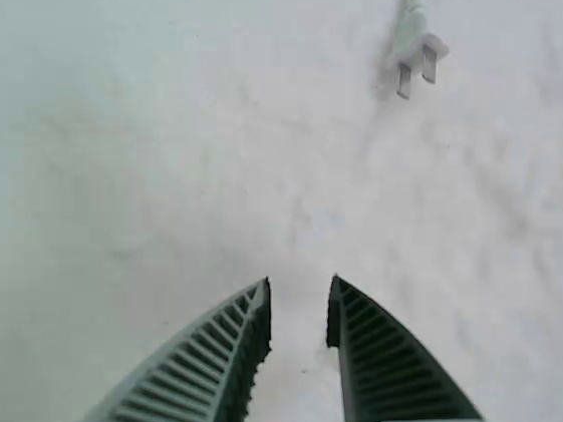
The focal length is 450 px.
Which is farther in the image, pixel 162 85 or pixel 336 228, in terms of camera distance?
pixel 162 85

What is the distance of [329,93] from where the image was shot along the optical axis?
7.53 inches

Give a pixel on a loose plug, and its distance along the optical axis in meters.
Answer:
[414,52], 0.171 meters

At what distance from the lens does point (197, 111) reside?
200mm

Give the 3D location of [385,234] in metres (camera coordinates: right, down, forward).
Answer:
(0.041, 0.009, 0.177)

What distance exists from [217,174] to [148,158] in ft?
0.107

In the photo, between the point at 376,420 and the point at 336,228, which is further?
the point at 336,228

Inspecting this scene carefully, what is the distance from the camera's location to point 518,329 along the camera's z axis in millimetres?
163

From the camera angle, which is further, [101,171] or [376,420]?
[101,171]

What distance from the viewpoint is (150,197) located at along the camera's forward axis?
0.197m

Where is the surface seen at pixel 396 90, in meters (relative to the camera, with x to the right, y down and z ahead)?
(0.048, -0.050, 0.186)

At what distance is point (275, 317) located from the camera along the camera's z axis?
17.9cm

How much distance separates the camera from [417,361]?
0.313ft

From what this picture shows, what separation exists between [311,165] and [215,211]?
0.146 ft

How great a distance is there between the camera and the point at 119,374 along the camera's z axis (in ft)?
0.611

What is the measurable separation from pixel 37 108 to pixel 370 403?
20.1cm

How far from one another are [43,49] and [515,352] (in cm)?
24.2

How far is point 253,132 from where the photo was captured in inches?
7.64
